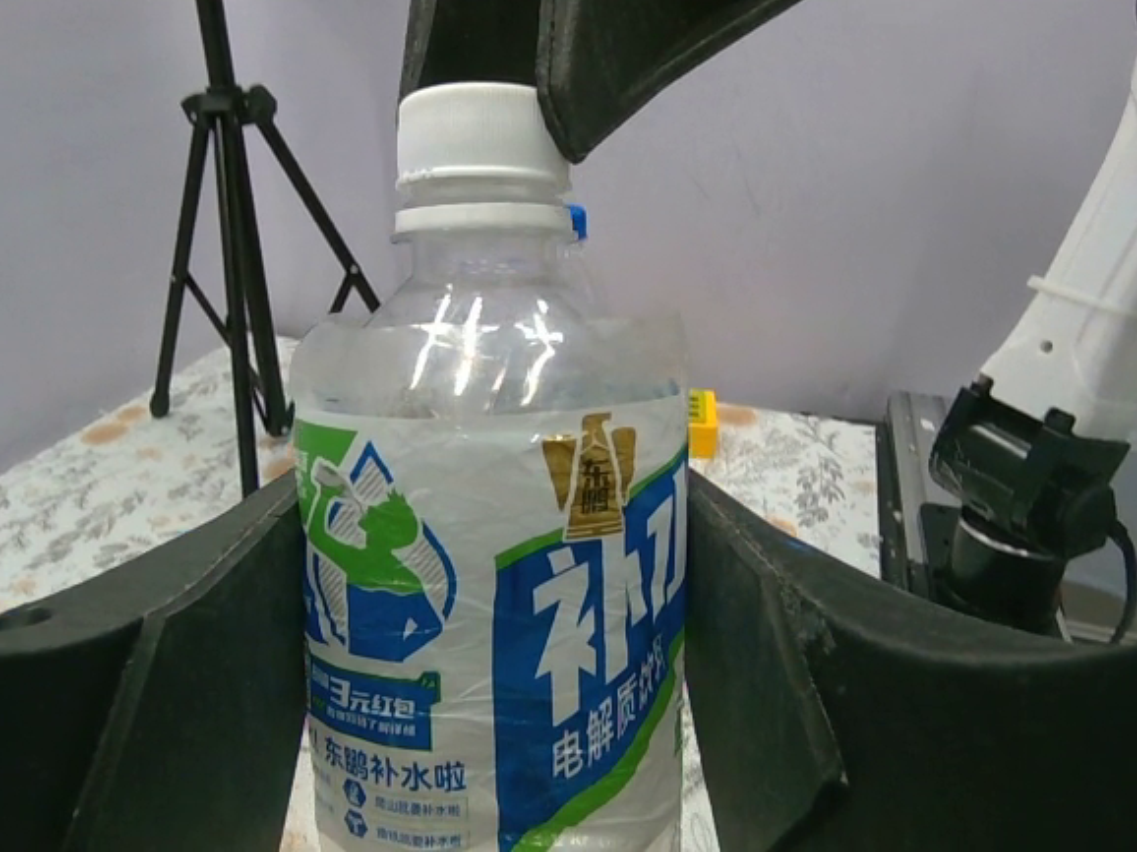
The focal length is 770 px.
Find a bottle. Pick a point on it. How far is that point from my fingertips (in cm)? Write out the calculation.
Where the fingertips would meet: at (500, 480), depth ~ 14.9 cm
Bottle: at (490, 433), depth ~ 10.4 cm
Forward = object depth - fingertip depth = 10.4 - 14.9 = -4.5 cm
Right of the fingertips ~ -0.1 cm
Down from the fingertips ~ -1.2 cm
Straight-line distance = sqrt(forward**2 + right**2 + down**2) = sqrt((-4.5)**2 + (-0.1)**2 + (-1.2)**2) = 4.7 cm
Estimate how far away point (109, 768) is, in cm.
6.5
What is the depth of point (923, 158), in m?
0.65
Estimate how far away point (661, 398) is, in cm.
11.7
